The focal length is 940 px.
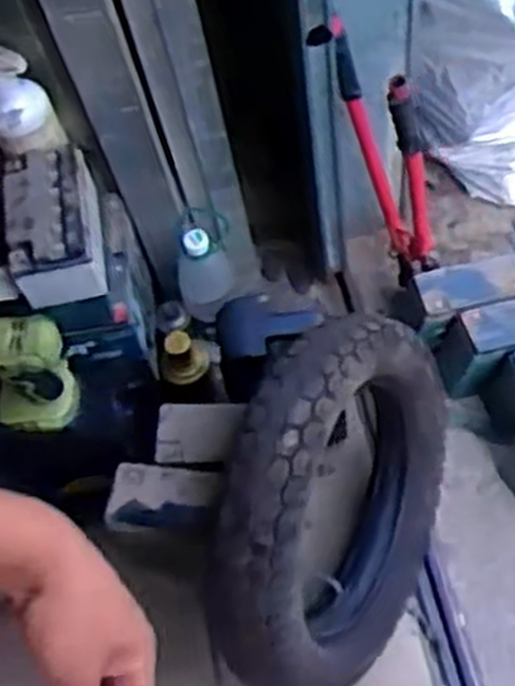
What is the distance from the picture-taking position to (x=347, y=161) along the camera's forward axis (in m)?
1.434

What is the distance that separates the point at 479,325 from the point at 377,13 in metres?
0.482

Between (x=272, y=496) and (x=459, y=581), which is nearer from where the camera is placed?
(x=272, y=496)

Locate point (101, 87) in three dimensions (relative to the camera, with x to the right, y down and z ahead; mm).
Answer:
(-173, -283, 1029)

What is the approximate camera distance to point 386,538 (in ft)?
4.315

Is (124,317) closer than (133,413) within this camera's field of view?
Yes

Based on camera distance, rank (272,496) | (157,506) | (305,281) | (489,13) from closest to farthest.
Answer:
1. (272,496)
2. (157,506)
3. (489,13)
4. (305,281)

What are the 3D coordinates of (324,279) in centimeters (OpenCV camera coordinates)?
(11.4, -10.8, 159.5)

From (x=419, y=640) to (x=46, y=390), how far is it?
628 mm

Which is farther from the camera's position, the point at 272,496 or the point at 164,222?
the point at 164,222

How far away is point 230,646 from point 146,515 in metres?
0.177

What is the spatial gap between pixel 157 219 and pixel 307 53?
13.36 inches

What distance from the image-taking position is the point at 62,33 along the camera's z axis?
95.7 centimetres

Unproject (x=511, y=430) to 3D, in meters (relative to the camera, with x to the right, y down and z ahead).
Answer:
(0.374, 0.129, 1.378)

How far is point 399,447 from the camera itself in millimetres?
1371

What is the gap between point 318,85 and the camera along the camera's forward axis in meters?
1.131

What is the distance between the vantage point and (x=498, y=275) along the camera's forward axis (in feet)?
4.545

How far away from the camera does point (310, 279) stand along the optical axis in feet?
5.146

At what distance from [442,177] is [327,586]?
0.791 metres

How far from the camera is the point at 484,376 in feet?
4.478

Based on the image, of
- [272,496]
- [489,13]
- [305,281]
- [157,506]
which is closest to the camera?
[272,496]

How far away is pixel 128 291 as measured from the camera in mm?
1190

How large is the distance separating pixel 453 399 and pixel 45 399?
2.084 feet
